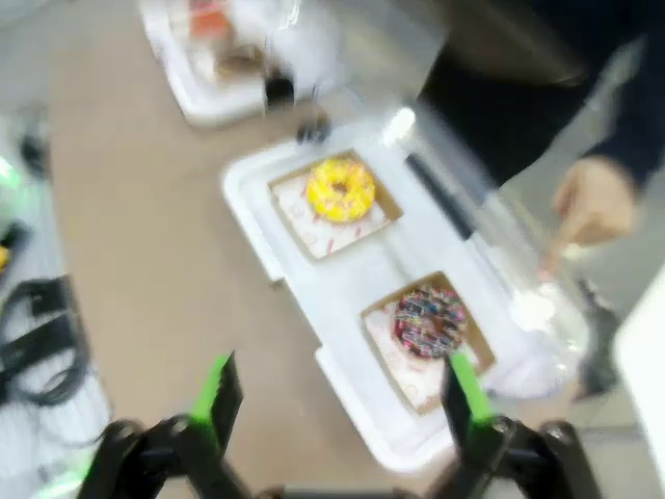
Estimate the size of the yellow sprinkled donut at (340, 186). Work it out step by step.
Real span ≈ 9.3 cm
Edges: (307, 190), (374, 190)
Span in the image = 374 - 307 = 67 px
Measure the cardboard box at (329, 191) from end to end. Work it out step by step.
Real span ≈ 12.9 cm
Edges: (314, 162), (356, 241)
Span in the image = √((356 - 314)² + (241 - 162)²) = 89 px
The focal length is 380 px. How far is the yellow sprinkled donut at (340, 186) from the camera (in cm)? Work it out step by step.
Depth = focal length × real span / span in the image = 380 × 9.3 / 67 = 52.7 cm
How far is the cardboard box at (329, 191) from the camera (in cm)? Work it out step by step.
Depth = focal length × real span / span in the image = 380 × 12.9 / 89 = 55.1 cm
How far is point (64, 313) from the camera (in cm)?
53.1
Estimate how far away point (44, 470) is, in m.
0.413
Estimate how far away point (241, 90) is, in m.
0.589
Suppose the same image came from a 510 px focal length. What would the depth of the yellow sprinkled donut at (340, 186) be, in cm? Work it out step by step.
Depth = focal length × real span / span in the image = 510 × 9.3 / 67 = 70.8 cm
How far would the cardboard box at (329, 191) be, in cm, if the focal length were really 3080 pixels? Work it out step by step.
Depth = focal length × real span / span in the image = 3080 × 12.9 / 89 = 446.4 cm
